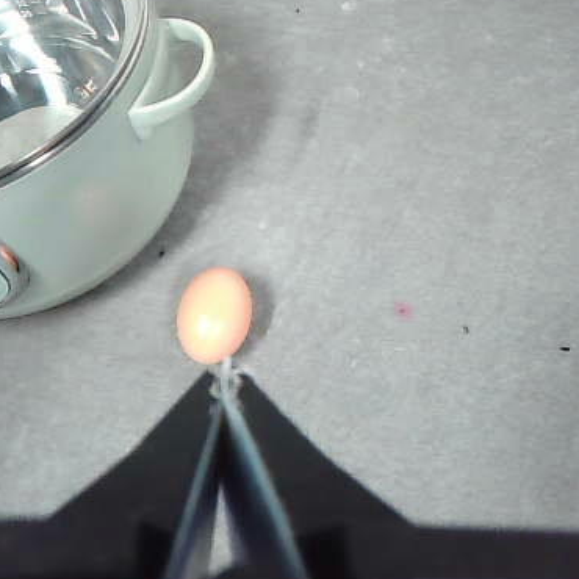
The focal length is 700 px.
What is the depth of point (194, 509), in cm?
9.0
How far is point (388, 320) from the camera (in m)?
0.416
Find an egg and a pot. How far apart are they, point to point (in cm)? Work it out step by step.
Egg: pixel (215, 315), depth ≈ 39.5 cm
Pot: pixel (30, 215), depth ≈ 35.9 cm
Offset in the image plane ≈ 10.8 cm
Depth offset = 39.5 - 35.9 = 3.6 cm
Straight-line distance = √(offset in the image plane² + depth offset²) = √(10.8² + 3.6²) = 11.4 cm
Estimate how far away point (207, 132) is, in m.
0.512
